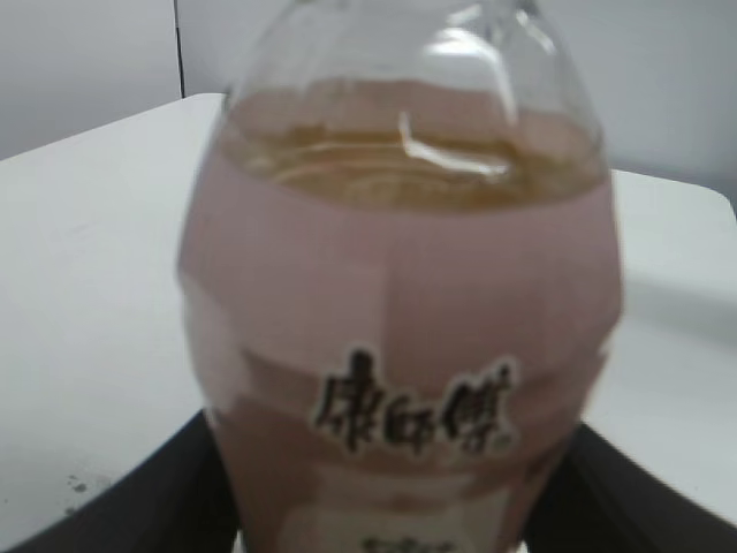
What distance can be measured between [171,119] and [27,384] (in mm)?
400

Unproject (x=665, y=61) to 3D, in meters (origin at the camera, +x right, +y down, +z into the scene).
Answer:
(0.269, -0.178, 0.518)

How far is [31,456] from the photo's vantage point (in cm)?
24.9

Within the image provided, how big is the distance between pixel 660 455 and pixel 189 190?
38.6 cm

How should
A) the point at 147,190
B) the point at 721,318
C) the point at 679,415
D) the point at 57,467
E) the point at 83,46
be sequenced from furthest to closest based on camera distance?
the point at 83,46, the point at 147,190, the point at 721,318, the point at 679,415, the point at 57,467

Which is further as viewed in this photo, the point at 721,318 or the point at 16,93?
the point at 16,93

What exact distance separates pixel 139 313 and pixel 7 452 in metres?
0.107

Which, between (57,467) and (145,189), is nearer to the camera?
(57,467)

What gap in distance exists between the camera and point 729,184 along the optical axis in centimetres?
55.1

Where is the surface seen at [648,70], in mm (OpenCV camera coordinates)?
(258, -172, 527)

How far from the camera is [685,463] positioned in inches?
10.57

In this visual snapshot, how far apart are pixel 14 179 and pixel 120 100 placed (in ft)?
0.695

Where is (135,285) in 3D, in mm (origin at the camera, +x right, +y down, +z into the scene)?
(-149, 18, 364)

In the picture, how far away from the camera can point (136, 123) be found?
0.604 meters

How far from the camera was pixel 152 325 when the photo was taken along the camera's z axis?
0.333 metres

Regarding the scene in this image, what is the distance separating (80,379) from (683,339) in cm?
34.5

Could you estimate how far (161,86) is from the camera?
0.694 meters

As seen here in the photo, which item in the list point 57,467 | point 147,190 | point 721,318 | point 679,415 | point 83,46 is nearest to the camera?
point 57,467

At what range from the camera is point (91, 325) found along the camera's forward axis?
1.075 feet

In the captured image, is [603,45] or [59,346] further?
[603,45]

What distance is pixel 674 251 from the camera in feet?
1.446

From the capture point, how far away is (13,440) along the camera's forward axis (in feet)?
0.838

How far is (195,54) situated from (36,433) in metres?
0.541
